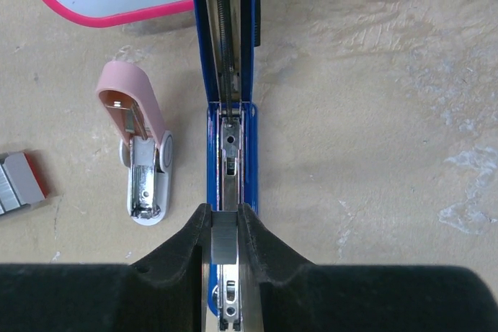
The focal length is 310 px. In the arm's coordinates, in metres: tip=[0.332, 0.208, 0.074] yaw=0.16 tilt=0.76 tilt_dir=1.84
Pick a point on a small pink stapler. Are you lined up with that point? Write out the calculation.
Small pink stapler: pixel (125, 93)
Where the gripper would land, going straight down: (230, 195)
Error right in the image ≈ -0.042 m
Error up in the image ≈ 0.053 m
Image right, in the arm's axes = (cos(yaw), sin(yaw)) = (cos(0.16), sin(0.16)) = (0.987, 0.159)
Image up, in the arm's axes = (-sin(yaw), cos(yaw)) = (-0.159, 0.987)
Move = error right · image right + error up · image up = -0.042 · (0.987, 0.159) + 0.053 · (-0.159, 0.987) = (-0.050, 0.046) m
Goal = tip + move = (0.332, 0.208) + (-0.050, 0.046) = (0.282, 0.254) m
Distance to move = √((-0.050)² + 0.046²) = 0.068 m
Lined up (within 0.02 m)? 0.068 ≥ 0.02, so no
